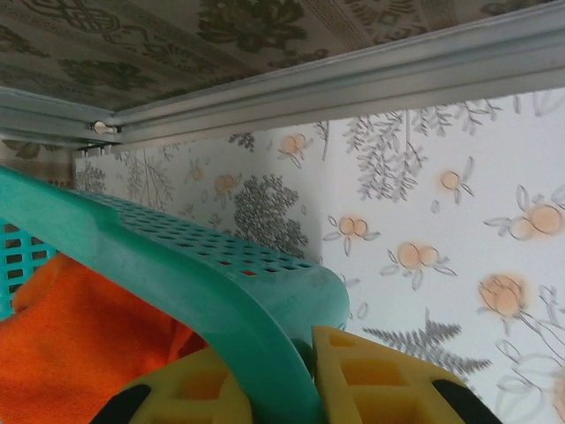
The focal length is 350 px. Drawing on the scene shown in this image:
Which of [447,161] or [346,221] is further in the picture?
[346,221]

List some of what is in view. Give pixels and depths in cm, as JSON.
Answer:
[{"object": "teal basket", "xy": [177, 265], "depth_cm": 6.9}]

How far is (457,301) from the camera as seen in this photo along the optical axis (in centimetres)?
16.8

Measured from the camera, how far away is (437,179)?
6.71 inches

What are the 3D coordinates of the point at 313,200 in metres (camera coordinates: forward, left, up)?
(0.206, -0.017, 0.007)

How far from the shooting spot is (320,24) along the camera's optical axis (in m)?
0.194

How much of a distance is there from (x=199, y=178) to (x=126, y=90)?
0.420 feet

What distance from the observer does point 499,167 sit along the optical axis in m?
0.157

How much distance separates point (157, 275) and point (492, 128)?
15.8 centimetres

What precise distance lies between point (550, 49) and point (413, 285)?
12.2 centimetres

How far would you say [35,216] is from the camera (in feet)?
0.298

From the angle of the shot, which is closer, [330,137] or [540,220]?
[540,220]

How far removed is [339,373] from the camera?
0.217ft

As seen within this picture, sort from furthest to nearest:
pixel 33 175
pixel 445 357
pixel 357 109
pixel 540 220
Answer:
pixel 33 175 > pixel 357 109 > pixel 445 357 > pixel 540 220

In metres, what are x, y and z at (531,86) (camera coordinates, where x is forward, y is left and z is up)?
(0.151, -0.109, 0.056)

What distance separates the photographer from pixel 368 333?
191mm

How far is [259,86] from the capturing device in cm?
27.1

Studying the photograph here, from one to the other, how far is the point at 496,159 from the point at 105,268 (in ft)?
0.537
